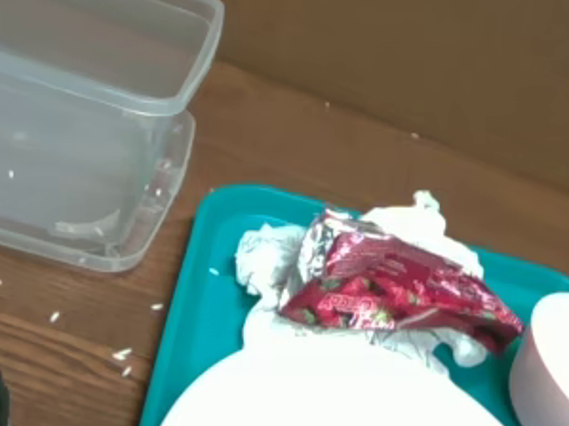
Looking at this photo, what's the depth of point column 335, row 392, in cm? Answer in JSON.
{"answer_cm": 30.0}
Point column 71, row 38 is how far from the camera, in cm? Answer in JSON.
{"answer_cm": 42.7}
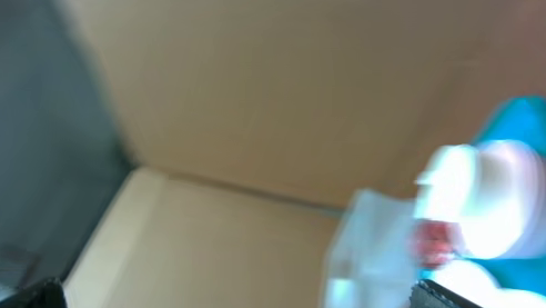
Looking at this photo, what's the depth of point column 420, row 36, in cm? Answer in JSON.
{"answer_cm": 60.5}
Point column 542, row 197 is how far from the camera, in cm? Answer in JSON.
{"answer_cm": 32.7}
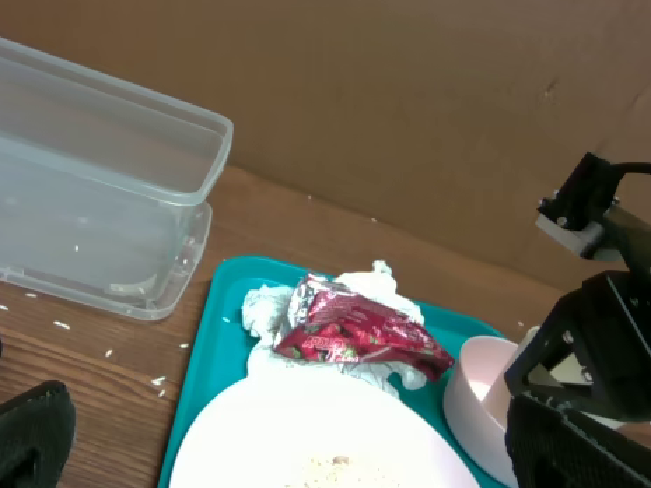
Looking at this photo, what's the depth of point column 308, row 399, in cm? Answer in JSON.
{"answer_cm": 29.6}
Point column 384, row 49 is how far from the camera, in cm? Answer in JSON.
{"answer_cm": 53.3}
